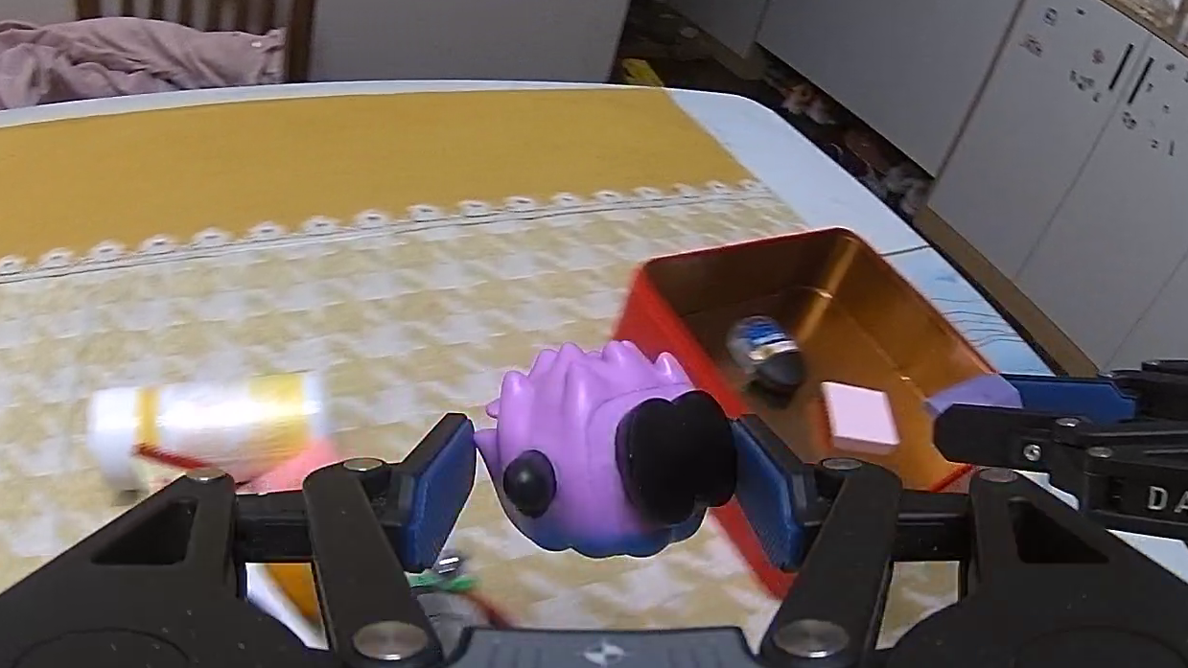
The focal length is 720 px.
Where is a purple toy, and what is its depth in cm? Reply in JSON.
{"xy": [606, 455], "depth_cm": 13.0}
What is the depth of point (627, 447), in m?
0.13
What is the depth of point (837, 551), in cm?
7.6
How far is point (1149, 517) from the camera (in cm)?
12.8
